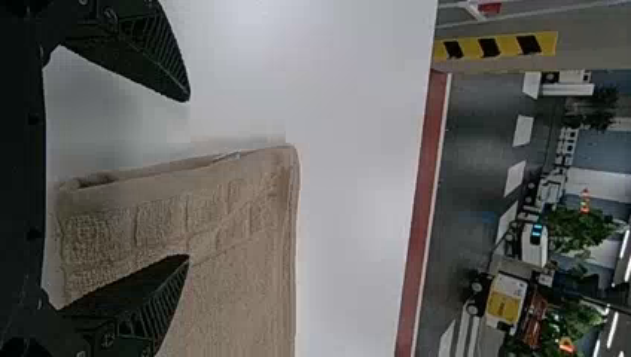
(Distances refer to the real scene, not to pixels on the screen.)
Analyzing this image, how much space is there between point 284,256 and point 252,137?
0.120 m

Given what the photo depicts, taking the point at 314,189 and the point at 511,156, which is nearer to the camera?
the point at 314,189

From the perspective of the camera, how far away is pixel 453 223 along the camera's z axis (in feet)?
12.151

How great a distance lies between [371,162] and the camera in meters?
0.390

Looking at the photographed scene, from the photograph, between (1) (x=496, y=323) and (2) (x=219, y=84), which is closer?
(2) (x=219, y=84)

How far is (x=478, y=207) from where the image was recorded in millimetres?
4512

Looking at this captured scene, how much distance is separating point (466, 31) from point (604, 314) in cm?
1174.0

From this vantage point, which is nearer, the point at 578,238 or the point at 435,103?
the point at 435,103

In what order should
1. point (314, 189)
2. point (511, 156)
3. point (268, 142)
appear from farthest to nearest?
1. point (511, 156)
2. point (314, 189)
3. point (268, 142)

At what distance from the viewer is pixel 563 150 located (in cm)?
1107.1

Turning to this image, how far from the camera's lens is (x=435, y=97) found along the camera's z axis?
268.8 centimetres

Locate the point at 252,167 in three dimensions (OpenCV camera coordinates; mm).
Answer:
(-49, -8, 252)

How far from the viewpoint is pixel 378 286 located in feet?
1.524

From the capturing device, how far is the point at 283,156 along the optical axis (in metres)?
0.275

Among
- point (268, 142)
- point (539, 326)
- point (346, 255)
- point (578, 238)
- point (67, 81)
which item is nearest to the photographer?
point (67, 81)

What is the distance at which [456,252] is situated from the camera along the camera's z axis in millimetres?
3996

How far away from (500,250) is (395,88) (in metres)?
6.877

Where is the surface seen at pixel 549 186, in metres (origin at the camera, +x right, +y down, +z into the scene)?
(5.747, 0.233, 7.834)

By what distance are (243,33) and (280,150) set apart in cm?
9.4

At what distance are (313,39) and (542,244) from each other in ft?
24.004

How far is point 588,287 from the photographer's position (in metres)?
7.118

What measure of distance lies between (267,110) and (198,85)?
0.061m

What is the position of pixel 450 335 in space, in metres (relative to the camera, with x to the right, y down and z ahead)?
(1.841, 2.168, 4.377)
